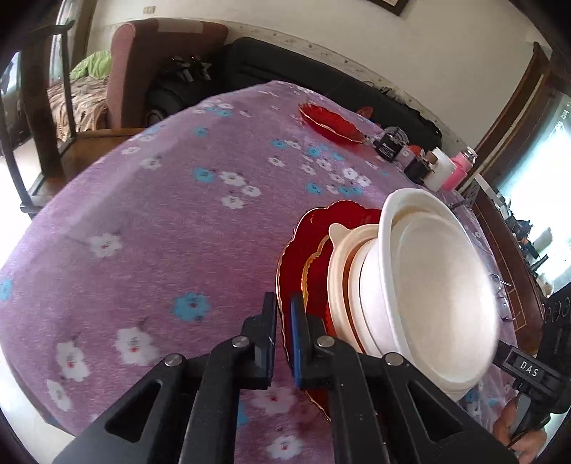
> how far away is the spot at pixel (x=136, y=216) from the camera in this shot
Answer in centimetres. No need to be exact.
14
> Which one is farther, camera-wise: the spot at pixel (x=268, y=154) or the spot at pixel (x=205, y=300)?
spot at pixel (x=268, y=154)
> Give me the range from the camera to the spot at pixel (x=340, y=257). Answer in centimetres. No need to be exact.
13
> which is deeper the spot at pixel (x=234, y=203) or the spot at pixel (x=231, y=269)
spot at pixel (x=234, y=203)
